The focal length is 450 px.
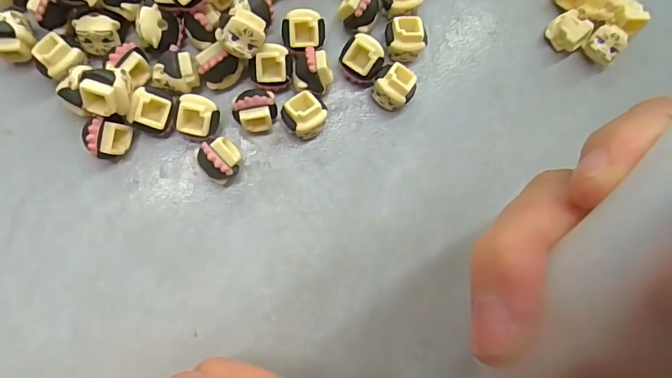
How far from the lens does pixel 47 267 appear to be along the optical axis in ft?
0.536

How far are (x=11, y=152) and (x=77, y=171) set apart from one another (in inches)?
0.96

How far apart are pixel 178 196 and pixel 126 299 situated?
0.042 m

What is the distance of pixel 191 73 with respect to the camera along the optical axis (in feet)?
0.535

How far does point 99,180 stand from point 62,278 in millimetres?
38

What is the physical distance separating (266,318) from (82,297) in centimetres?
6.7

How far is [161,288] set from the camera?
0.550 ft

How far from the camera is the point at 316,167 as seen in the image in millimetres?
179

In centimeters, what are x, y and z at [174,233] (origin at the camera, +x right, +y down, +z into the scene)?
(-6.1, 1.7, 17.1)

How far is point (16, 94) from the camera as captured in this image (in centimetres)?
16.7

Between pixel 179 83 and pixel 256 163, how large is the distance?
4.0cm

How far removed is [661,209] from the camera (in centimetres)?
8.4

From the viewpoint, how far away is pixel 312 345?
0.174m

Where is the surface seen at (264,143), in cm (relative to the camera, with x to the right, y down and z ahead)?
(-2.8, -1.8, 17.7)

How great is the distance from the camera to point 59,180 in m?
0.166

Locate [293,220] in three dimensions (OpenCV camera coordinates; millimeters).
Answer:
(-16, 12, 176)

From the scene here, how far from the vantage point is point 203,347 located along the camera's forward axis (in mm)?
166

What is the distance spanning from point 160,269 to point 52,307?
0.128ft
